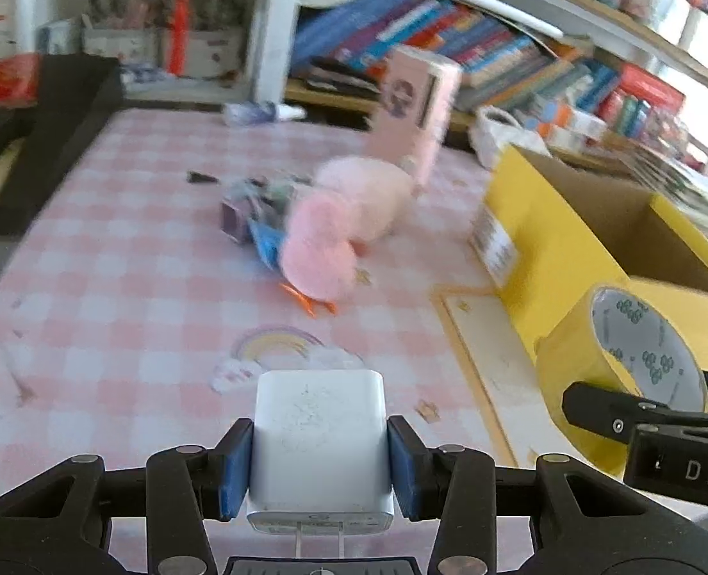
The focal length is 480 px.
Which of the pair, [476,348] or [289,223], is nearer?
[289,223]

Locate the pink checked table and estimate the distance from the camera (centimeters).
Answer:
(117,293), 32.3 centimeters

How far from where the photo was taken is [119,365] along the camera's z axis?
27.5cm

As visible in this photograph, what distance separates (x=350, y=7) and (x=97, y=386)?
0.651 meters

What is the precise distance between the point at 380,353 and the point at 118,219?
26.1 cm

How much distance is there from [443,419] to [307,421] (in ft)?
0.637

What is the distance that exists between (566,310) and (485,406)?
0.315ft

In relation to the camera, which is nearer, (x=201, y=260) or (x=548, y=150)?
(x=201, y=260)

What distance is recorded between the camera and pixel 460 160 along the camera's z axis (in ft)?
2.289

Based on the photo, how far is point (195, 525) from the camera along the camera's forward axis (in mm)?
68

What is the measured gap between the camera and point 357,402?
0.450 feet

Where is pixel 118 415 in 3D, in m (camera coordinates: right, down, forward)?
(-0.137, 0.074, 0.247)

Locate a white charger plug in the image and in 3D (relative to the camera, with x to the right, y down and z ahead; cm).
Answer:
[320, 447], at (-0.9, 4.4, 12.7)

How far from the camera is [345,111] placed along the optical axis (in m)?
0.702

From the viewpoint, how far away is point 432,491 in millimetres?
96

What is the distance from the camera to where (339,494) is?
11.8 centimetres

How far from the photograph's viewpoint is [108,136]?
522 millimetres

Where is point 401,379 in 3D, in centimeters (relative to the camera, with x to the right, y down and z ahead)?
(3.3, 6.3, 32.5)

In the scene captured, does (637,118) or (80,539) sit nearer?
(80,539)
